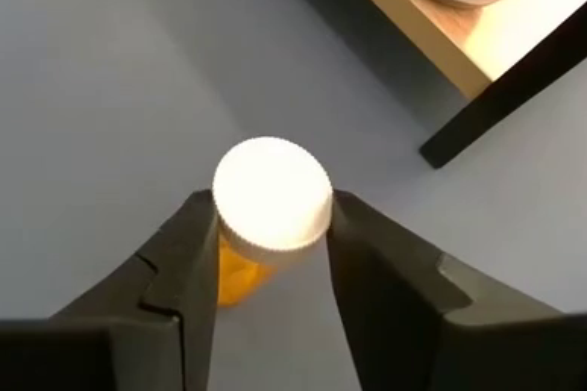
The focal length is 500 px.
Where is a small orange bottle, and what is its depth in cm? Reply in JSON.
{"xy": [264, 217], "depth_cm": 9.8}
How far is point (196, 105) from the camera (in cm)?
18.1
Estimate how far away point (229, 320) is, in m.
0.147
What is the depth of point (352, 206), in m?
0.097
